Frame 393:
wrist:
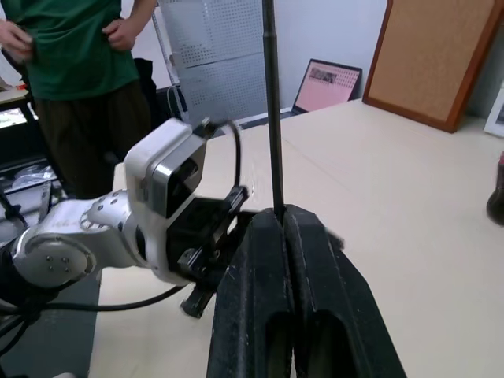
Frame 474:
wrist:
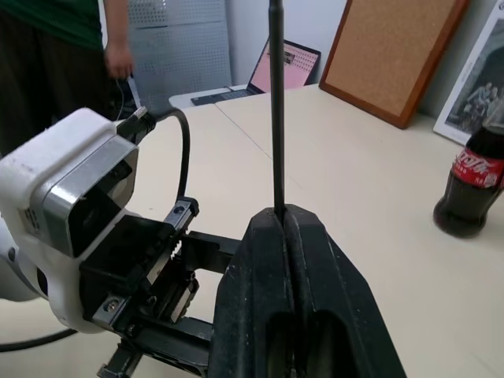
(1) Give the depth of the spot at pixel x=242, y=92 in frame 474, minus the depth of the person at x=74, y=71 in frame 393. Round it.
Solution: 0.30 meters
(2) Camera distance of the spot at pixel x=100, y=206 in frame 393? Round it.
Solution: 0.25 meters
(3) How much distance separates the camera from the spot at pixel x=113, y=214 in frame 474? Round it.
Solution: 0.15 meters
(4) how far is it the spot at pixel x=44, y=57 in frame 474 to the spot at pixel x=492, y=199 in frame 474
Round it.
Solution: 1.16 meters
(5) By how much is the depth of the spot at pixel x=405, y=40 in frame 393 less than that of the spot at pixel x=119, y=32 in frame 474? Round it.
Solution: 0.23 meters
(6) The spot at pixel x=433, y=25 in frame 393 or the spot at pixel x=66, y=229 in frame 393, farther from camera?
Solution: The spot at pixel x=433, y=25 in frame 393
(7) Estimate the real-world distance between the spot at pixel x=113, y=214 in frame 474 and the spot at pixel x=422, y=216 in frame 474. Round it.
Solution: 0.40 meters
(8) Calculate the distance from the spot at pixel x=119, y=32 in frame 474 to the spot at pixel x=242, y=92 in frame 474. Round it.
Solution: 0.49 meters
